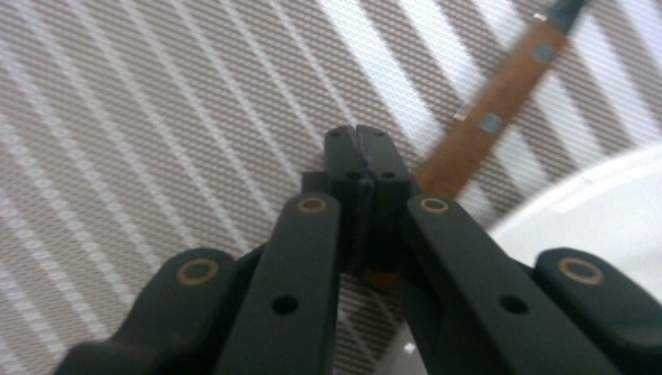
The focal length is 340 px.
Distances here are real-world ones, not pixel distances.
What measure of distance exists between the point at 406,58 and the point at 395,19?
0.013m

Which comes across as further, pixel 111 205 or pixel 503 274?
pixel 111 205

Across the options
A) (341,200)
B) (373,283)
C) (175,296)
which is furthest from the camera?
(373,283)

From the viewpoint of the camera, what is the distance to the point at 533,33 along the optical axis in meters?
0.111

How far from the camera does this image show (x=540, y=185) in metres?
0.114

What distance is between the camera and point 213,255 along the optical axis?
0.067 metres

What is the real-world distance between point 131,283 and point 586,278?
0.374 feet

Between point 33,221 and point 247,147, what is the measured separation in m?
0.065

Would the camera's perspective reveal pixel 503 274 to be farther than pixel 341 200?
No

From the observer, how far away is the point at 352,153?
0.090 meters

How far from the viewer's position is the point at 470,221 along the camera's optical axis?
0.074 metres

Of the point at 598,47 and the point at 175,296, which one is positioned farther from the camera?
the point at 598,47

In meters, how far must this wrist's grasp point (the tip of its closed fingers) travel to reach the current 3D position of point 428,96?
0.037

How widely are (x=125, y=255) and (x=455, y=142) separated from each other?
107mm

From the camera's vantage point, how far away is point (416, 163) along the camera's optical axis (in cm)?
11.0

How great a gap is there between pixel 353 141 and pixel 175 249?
0.204ft

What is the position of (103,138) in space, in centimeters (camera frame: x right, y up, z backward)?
(-6.7, 1.5, -10.0)

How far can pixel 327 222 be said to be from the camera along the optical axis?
0.073 meters

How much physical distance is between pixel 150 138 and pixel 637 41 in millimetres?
166

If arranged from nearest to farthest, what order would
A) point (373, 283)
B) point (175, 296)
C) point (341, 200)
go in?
point (175, 296) < point (341, 200) < point (373, 283)

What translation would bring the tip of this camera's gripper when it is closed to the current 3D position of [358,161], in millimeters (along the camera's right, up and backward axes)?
(2, 2, 20)

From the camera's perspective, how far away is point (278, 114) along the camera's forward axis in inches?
4.15

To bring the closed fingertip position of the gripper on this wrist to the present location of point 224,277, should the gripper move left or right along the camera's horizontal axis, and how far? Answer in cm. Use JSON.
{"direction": "left", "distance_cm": 2.4}

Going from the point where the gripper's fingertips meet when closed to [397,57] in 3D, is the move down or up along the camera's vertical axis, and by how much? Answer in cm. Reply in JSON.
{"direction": "up", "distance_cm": 3.8}

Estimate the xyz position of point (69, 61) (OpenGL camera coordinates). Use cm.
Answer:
(-7.7, 3.7, -9.9)

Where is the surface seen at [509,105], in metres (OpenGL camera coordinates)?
(0.058, 0.027, -0.110)

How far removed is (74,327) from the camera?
9.9 cm
